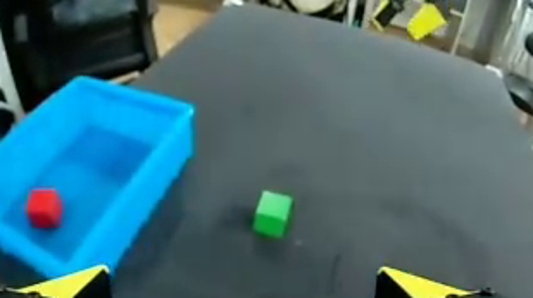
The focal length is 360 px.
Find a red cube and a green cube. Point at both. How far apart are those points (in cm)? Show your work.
Red cube: at (45, 204), depth ≈ 32.0 cm
Green cube: at (271, 216), depth ≈ 34.1 cm
Offset in the image plane ≈ 22.3 cm
Depth offset = 34.1 − 32.0 = 2.1 cm
Total distance = √(offset in the image plane² + depth offset²) = √(22.3² + 2.1²) = 22.4 cm
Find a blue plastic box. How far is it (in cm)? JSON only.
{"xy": [102, 143], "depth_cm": 43.6}
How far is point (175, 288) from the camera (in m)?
0.302
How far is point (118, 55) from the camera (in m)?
1.232
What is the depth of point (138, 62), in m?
1.271
